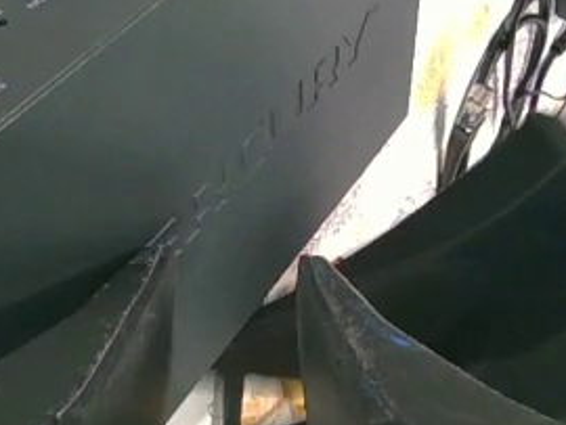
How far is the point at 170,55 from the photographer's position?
128 mm

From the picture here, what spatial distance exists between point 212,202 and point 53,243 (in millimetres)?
46

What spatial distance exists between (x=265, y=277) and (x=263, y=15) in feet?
0.244

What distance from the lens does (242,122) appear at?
0.520 ft

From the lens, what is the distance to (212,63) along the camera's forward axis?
0.458ft

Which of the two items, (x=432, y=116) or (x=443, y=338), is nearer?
(x=443, y=338)

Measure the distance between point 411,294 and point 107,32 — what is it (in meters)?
0.121

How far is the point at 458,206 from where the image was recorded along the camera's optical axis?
21.0 centimetres

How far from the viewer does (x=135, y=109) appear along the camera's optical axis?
125mm

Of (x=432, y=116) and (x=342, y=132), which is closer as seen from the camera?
(x=342, y=132)

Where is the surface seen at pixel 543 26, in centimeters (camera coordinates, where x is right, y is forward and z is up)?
(14.9, 47.4, 10.7)

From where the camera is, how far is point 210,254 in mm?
169

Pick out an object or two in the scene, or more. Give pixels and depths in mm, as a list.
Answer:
- flat black switch box [193, 17]: 129 mm

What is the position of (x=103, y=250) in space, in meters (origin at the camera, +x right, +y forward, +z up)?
(-0.029, 0.132, -0.006)

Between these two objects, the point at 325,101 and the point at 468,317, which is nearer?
the point at 325,101

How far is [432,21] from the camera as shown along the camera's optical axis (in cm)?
31.2

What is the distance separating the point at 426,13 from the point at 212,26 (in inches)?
7.22

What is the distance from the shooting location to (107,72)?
116 mm
